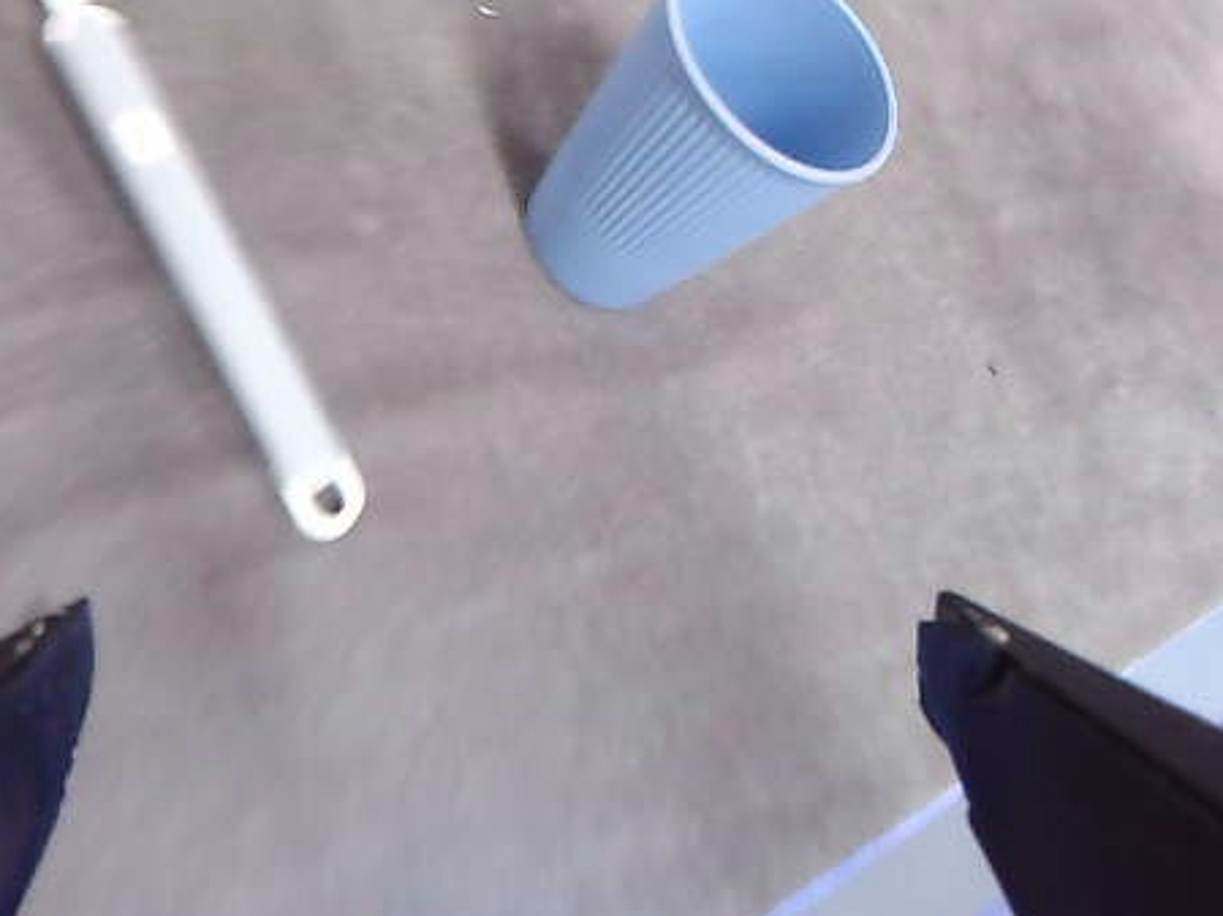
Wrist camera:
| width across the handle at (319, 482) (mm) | 21 |
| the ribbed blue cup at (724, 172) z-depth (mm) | 345 |
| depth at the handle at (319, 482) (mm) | 346 |
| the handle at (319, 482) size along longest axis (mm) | 170 |
